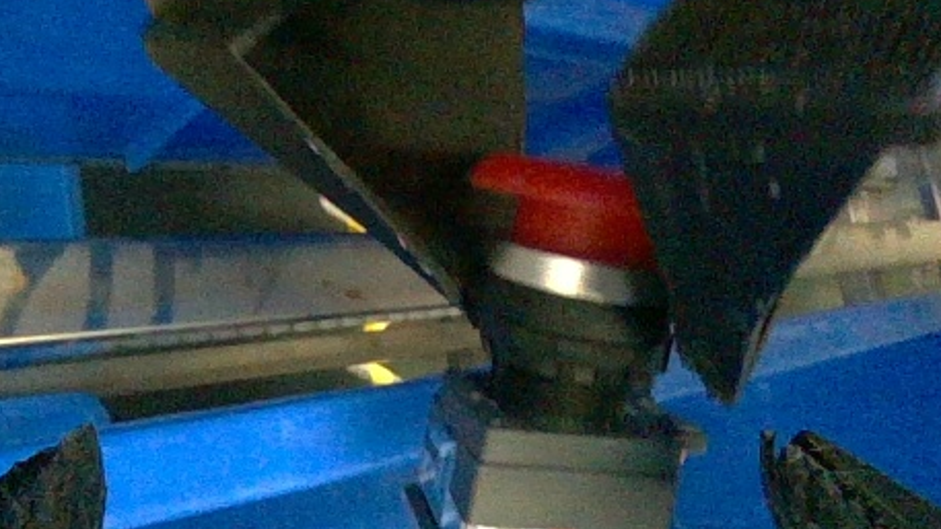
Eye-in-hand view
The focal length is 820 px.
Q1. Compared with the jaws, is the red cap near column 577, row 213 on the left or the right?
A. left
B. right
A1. B

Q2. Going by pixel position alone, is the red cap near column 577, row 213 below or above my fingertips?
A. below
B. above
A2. B

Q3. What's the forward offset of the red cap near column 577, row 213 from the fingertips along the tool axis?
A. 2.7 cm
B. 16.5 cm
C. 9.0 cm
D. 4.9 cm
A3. A

